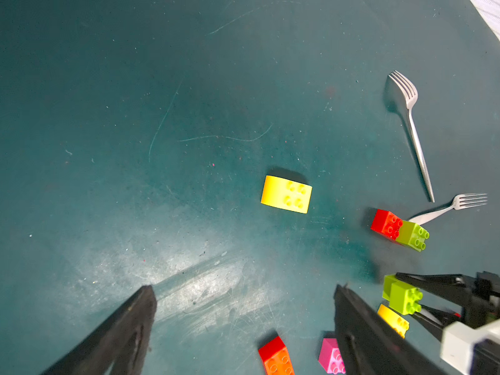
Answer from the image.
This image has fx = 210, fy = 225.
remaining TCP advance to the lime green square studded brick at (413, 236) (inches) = 6.7
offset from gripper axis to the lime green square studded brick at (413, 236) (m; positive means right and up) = 0.236, -0.111
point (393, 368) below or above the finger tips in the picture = below
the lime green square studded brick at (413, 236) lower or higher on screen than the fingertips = higher
